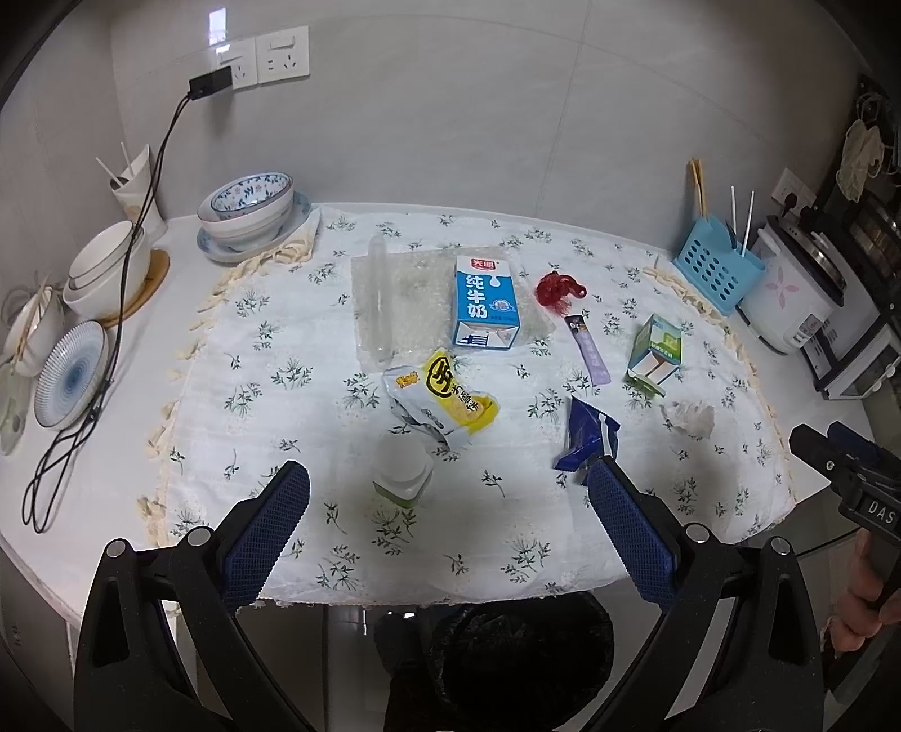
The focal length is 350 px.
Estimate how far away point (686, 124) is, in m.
0.36
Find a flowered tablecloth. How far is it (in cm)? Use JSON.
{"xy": [271, 394], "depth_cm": 32.2}
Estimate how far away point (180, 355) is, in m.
0.33
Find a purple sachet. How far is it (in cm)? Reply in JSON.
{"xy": [588, 348], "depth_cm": 39.7}
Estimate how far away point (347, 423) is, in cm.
31.5
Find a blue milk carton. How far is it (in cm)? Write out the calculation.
Pixel: (484, 302)
Edge pixels: (455, 301), (517, 304)
Span in the image = sqrt((517 - 455)^2 + (304 - 301)^2) = 62 px
Physical span ≈ 6.6 cm
Depth = focal length * physical span / span in the image = 350 * 6.6 / 62 = 37.3 cm
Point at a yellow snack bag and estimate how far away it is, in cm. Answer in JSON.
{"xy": [445, 402], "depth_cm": 32.9}
